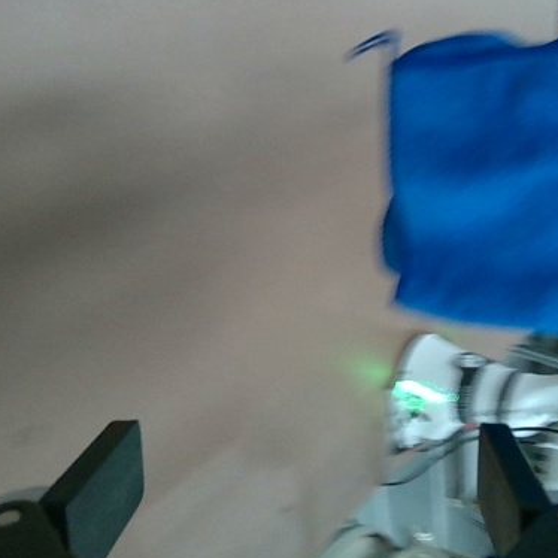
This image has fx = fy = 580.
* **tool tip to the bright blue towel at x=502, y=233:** 19.7 centimetres.
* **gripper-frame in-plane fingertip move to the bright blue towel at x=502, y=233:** Right: 9.7 centimetres, then up: 5.1 centimetres.
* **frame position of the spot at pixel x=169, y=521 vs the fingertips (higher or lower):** Lower.
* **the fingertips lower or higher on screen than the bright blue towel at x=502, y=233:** Lower.
